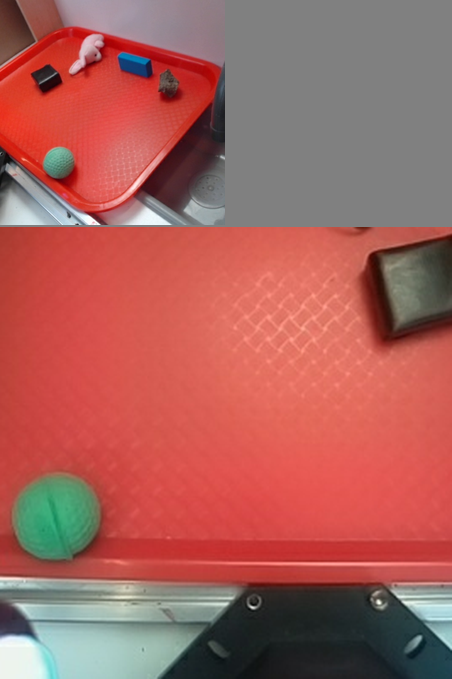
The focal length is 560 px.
Depth estimate for the red tray located at <261, 437>, please. Answer in a sentence.
I'd say 313 mm.

How far does the camera sit from the point at <247, 574>? Tell me briefly.
About 292 mm.

At what distance from the camera does the point at <237, 229> appear? Answer in a sentence.
Its depth is about 315 mm.

Tell me the distance from the viewpoint to the point at <170, 510>. Tell me briefly.
Around 314 mm.

the depth at the point at <51, 608>? Tell me briefly.
Approximately 316 mm.

Can you tell how far the point at <72, 554> is from the camera? Tell me briefly.
Around 290 mm.

Give the 3D distance separating the point at <402, 522> and the red tray located at <261, 437>. Tell me briefly.
Straight line: 91 mm.

